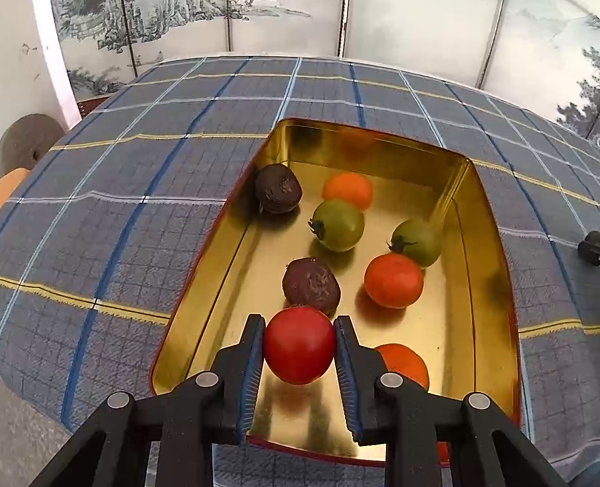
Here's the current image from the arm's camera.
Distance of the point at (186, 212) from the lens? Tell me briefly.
The camera depth at the point at (186, 212) is 9.2 in.

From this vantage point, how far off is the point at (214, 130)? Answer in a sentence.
By my estimate, the point at (214, 130) is 12.6 in from the camera.

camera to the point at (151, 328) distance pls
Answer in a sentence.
From where the picture was taken, the point at (151, 328) is about 6.7 in away.

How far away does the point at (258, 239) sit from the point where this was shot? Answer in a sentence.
The point at (258, 239) appears at a camera distance of 8.6 in.

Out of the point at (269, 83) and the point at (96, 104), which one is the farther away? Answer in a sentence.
Of the point at (269, 83) and the point at (96, 104), the more distant from the viewpoint is the point at (96, 104).

